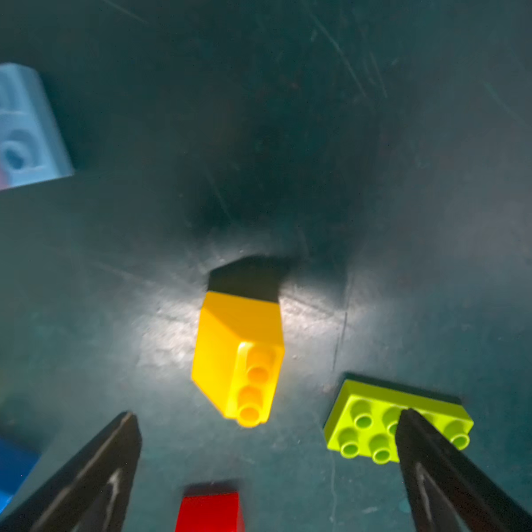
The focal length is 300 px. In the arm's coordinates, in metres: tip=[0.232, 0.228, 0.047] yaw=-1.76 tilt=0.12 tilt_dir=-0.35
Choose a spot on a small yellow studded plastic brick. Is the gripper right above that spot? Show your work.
Small yellow studded plastic brick: pixel (239, 360)
Spot straight below the gripper: (260, 414)
Offset right in the image ~ -0.007 m
Offset up in the image ~ 0.019 m
Image right, in the arm's axes = (cos(yaw), sin(yaw)) = (cos(-1.76), sin(-1.76)) = (-0.188, -0.982)
Image up, in the arm's axes = (-sin(yaw), cos(yaw)) = (0.982, -0.188)
Move = offset right * image right + offset up * image up = -0.007 * (-0.188, -0.982) + 0.019 * (0.982, -0.188) = (0.020, 0.003) m
New position = tip + move = (0.232, 0.228) + (0.020, 0.003) = (0.252, 0.231) m
Length of the move = sqrt(0.020**2 + 0.003**2) = 0.02022 m
Lined up (within 0.02 m)? 0.02022 >= 0.02, so no
